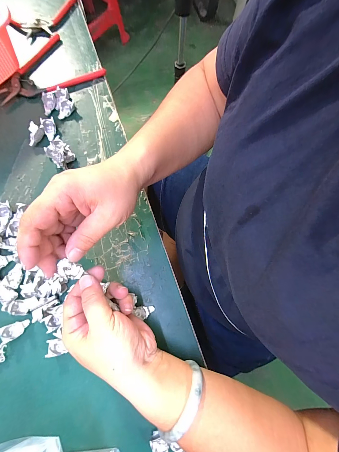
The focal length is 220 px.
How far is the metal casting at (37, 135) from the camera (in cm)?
31.2
